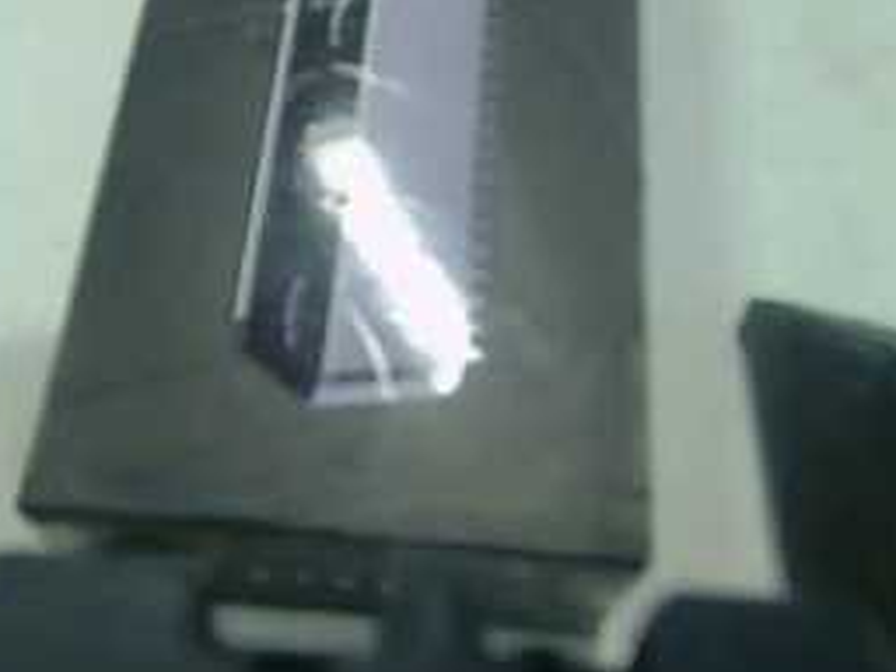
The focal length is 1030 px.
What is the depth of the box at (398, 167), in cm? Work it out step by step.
Real size ≈ 5.3 cm
Endpoints: (107, 161), (638, 172)
Apparent size = √((638 − 107)² + (172 − 161)²) = 531 px
Distance = focal length × real size ÷ apparent size = 1030 × 5.3 ÷ 531 = 10.3 cm
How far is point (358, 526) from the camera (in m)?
0.087
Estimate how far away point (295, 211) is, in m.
0.101
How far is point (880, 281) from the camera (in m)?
0.121
